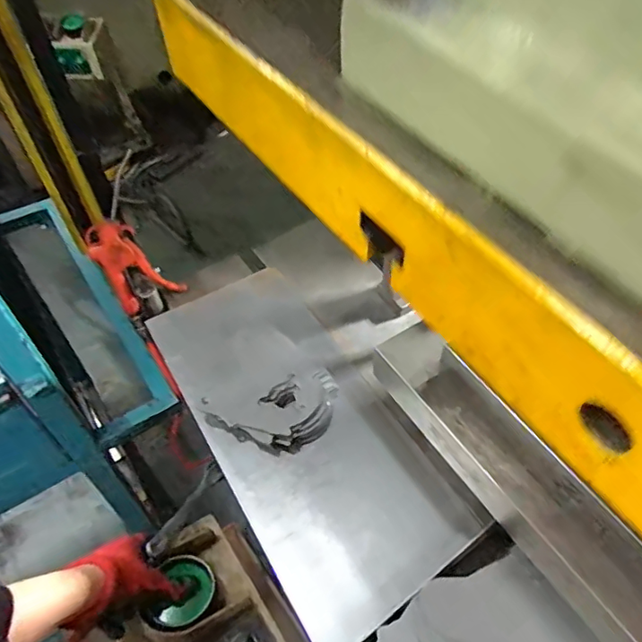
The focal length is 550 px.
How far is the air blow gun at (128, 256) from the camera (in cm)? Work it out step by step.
Opposite edges: (89, 227), (143, 310)
True size ~ 13.8 cm
Apparent size = sqrt((143 - 89)**2 + (310 - 227)**2) = 99 px
Distance = focal length * true size / apparent size = 550 * 13.8 / 99 = 76.7 cm
